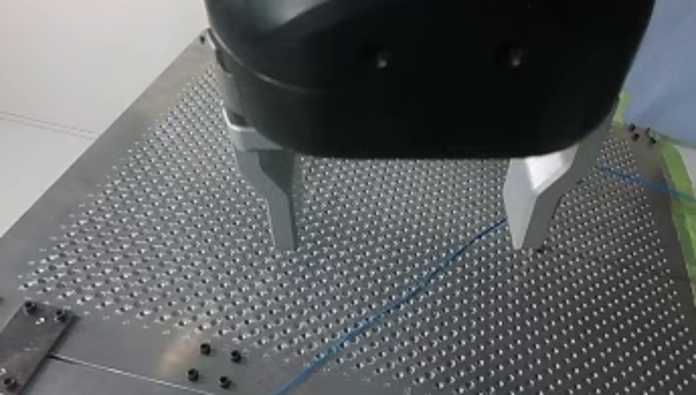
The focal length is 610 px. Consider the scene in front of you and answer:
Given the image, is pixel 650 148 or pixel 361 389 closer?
pixel 361 389

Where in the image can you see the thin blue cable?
(399, 300)

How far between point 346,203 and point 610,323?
0.34 metres

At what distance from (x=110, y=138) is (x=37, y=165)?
1.16m

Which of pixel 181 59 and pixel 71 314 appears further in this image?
pixel 181 59

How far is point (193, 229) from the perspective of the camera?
0.72m

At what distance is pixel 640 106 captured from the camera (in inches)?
49.11

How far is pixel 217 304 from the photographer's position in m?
0.64

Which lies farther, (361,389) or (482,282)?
(482,282)

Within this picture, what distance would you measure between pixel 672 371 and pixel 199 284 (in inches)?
20.30

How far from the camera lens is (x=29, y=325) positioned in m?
0.58

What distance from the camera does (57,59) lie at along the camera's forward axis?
5.884 feet

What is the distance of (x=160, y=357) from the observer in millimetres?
578

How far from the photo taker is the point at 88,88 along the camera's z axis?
1832mm

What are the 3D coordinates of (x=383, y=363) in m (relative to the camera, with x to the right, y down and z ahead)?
(0.035, 0.165, 0.608)

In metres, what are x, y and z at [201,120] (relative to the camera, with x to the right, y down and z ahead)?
(-0.212, -0.111, 0.896)

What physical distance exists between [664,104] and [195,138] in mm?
938

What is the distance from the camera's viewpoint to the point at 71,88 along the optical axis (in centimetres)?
184.3
